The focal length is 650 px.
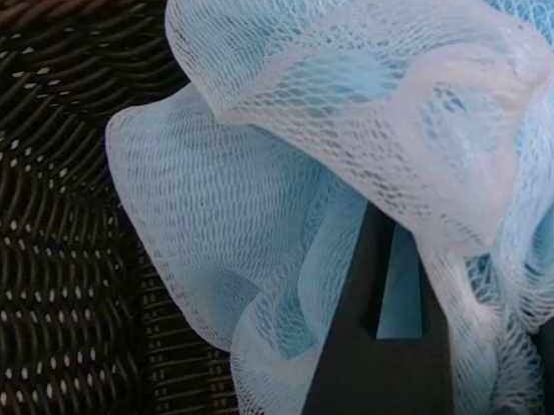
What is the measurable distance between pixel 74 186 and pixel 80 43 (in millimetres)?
67

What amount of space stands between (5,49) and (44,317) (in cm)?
8.4

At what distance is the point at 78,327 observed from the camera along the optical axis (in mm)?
239

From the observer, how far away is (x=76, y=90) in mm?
218

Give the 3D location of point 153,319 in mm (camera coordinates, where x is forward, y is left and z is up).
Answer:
(265, 45, -42)

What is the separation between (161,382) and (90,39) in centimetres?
12.9

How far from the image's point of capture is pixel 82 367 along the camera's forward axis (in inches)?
9.29

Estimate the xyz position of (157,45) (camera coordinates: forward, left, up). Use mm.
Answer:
(200, 34, 48)

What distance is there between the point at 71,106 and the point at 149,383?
105 mm

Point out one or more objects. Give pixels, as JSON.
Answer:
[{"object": "sponge", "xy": [477, 70]}]

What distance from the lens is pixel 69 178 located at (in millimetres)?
246

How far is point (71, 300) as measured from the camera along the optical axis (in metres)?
0.240

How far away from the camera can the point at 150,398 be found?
0.841 ft

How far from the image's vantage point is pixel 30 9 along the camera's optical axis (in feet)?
0.601

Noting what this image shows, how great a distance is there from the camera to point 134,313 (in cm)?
26.5
